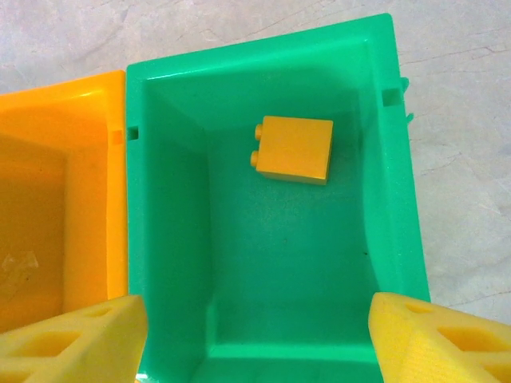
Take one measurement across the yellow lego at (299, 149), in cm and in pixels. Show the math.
Actual size: about 4.0 cm
Endpoints: (259, 144), (331, 153)
Apparent size = sqrt((331 - 259)^2 + (153 - 144)^2) = 73 px
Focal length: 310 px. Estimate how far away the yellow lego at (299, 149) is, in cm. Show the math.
Depth = focal length * actual size / apparent size = 310 * 4.0 / 73 = 17.0 cm
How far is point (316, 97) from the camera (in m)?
0.172
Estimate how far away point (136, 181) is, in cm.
14.2
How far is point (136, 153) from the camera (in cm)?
14.3
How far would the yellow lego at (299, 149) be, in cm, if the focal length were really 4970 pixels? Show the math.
Depth = focal length * actual size / apparent size = 4970 * 4.0 / 73 = 272.3 cm
